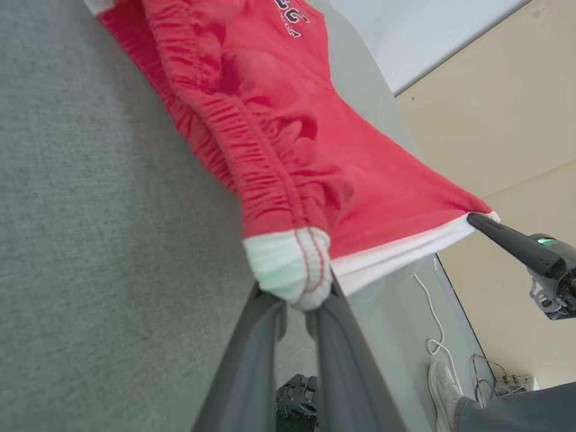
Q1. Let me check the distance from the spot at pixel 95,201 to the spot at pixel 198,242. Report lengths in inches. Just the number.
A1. 2

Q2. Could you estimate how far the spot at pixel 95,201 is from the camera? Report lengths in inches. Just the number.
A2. 5

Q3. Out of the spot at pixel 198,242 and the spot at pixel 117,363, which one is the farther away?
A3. spot at pixel 198,242

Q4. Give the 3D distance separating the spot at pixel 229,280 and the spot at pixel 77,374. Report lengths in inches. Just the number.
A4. 3

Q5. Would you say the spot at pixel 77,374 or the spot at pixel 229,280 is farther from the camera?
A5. spot at pixel 229,280

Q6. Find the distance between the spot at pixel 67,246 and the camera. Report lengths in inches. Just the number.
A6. 4

